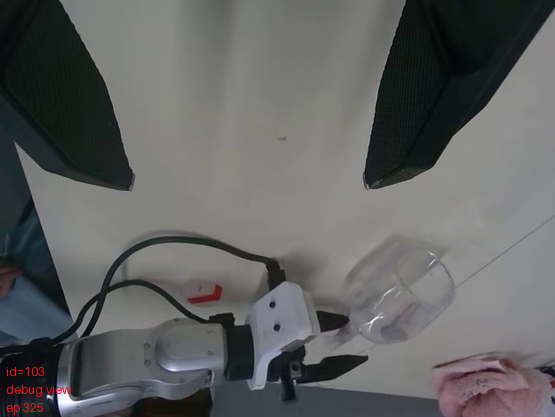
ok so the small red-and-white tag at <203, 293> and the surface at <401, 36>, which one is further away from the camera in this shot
the small red-and-white tag at <203, 293>
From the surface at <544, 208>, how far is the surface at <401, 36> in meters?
roughly 0.274 m
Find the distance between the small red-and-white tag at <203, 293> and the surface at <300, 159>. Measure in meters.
roughly 0.186 m
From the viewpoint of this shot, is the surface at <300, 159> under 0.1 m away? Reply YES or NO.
NO
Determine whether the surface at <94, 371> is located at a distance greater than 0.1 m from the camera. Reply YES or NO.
YES
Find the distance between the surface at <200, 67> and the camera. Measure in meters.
roughly 0.189 m
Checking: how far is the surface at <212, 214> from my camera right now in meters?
roughly 0.279 m
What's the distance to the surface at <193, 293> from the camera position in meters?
roughly 0.352 m
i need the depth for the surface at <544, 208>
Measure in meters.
roughly 0.272 m
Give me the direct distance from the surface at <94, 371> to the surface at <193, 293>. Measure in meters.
roughly 0.113 m
